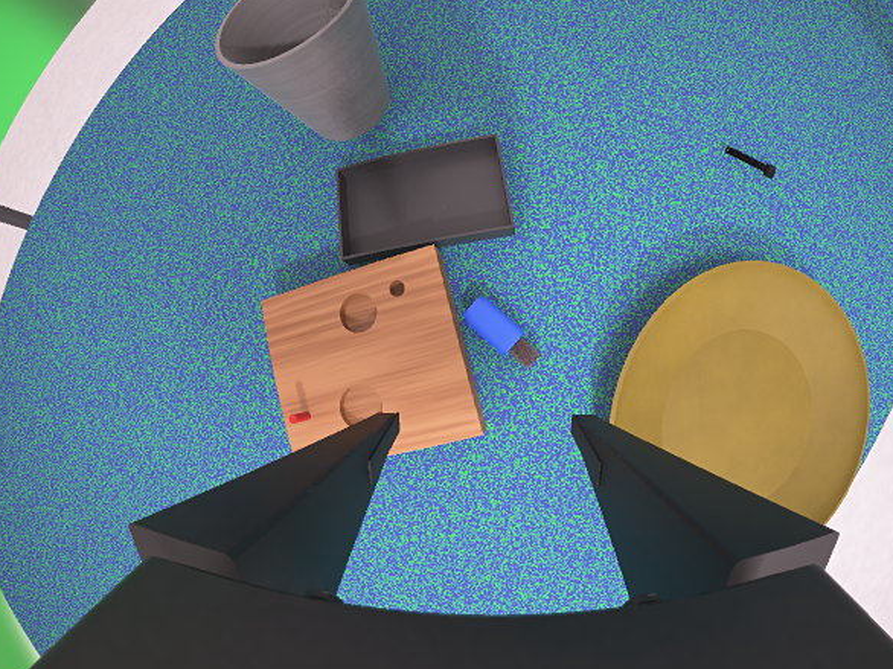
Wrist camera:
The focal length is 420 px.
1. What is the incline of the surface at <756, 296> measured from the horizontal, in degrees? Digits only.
30
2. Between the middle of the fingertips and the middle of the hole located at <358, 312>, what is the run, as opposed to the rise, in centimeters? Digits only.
9.1
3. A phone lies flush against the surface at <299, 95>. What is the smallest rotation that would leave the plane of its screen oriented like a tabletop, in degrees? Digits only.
83
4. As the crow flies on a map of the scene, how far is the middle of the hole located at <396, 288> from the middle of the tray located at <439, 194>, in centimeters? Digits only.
6.0
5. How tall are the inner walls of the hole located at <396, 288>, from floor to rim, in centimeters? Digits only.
0.8
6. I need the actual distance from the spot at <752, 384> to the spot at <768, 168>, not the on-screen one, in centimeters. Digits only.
14.8
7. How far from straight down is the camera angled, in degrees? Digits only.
11
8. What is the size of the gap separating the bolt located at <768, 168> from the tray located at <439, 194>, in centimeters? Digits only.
15.6
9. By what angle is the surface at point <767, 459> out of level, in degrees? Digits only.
0
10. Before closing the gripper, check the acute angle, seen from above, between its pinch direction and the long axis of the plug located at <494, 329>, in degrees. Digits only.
42
